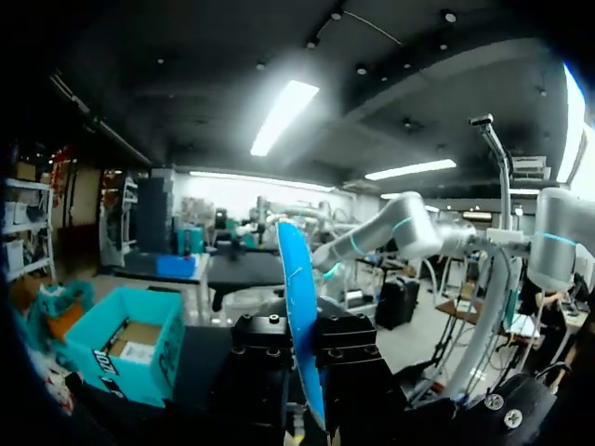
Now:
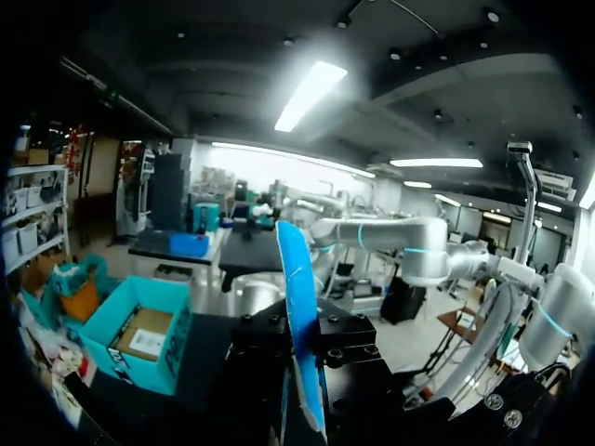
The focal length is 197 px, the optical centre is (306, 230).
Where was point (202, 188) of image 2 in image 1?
[182, 218]
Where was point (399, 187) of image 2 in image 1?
[376, 201]
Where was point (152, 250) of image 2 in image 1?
[140, 272]
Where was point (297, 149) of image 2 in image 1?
[273, 174]
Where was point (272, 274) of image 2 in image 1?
[262, 290]
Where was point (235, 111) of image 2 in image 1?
[212, 139]
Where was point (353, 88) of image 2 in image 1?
[325, 107]
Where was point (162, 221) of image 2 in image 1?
[146, 247]
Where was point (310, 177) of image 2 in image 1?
[289, 200]
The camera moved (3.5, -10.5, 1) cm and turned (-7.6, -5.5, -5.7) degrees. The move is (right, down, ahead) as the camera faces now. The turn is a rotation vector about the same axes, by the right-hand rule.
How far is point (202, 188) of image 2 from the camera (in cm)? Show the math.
Same point in image 1: (182, 218)
Lens distortion: too large to triangulate
Depth by eye ~ 550.4 cm
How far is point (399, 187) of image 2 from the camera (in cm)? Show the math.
Same point in image 1: (376, 201)
Lens distortion: too large to triangulate
Depth by eye ~ 677.7 cm
